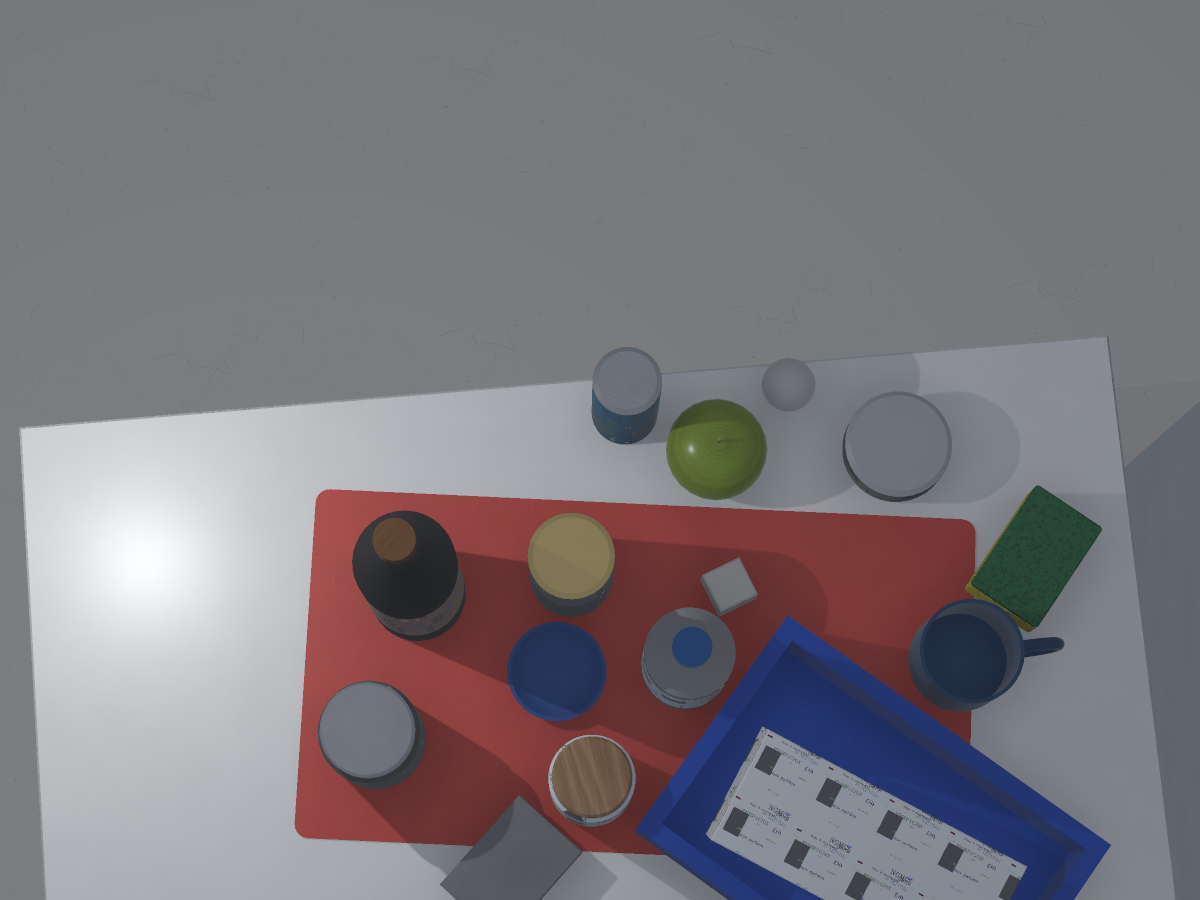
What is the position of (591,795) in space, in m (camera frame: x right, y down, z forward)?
(-0.006, 0.260, 2.118)

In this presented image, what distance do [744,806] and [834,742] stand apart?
14.3cm

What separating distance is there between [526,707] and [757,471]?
25.9cm

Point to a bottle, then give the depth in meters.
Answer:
(409, 575), 2.011 meters

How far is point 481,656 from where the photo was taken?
223.4 cm

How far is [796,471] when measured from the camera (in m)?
2.264

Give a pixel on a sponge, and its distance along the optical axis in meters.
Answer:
(1034, 558), 2.212 meters

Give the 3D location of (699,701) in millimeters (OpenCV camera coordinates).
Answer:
(76, 193, 2166)

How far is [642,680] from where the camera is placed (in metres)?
2.232

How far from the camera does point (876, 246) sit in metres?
3.255

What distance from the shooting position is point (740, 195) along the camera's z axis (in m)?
3.265

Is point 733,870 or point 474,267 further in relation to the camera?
point 474,267

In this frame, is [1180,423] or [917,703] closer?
[917,703]

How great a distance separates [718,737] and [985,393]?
1.205 feet

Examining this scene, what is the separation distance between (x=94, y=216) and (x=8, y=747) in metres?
0.616

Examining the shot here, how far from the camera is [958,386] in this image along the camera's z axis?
227.7 centimetres

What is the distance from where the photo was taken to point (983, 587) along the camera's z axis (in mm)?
2207

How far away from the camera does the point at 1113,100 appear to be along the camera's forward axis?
3.288 m
